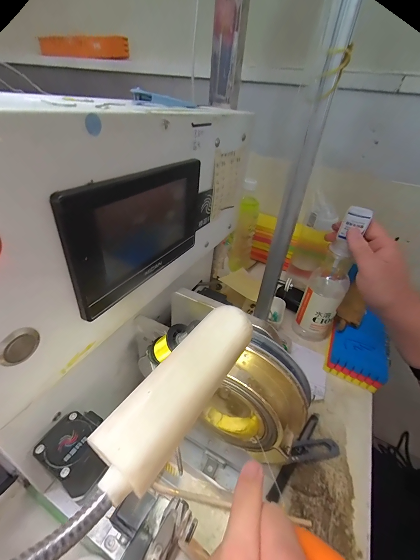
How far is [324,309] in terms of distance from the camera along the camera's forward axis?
0.421 m

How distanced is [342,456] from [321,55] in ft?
1.420

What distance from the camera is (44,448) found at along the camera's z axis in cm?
20.7

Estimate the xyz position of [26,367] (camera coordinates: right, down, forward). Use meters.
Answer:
(-0.103, 0.049, 0.142)

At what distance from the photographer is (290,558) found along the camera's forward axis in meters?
0.111

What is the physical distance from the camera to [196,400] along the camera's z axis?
9.5 centimetres

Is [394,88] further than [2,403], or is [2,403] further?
[394,88]

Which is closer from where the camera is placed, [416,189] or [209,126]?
[209,126]

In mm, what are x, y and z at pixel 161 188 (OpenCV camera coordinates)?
(-36, -68, 190)

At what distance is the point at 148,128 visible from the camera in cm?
16.5

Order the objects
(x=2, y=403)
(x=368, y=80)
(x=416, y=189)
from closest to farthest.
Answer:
(x=2, y=403) → (x=368, y=80) → (x=416, y=189)

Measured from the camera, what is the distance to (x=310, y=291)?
0.424 meters

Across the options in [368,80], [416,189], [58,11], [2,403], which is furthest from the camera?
[58,11]

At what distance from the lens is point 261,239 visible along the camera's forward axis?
603 millimetres

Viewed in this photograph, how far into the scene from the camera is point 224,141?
25.7 cm

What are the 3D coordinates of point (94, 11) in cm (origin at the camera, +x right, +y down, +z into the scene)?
(-29.3, -68.0, 64.3)

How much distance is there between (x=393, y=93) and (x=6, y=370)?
0.580m

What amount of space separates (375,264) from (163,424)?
1.150 ft

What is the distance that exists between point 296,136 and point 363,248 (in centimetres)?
24.1

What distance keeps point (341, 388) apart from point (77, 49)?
38.41 inches

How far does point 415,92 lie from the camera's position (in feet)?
1.253

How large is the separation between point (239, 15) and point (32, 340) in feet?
1.192

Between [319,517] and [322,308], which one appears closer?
[319,517]
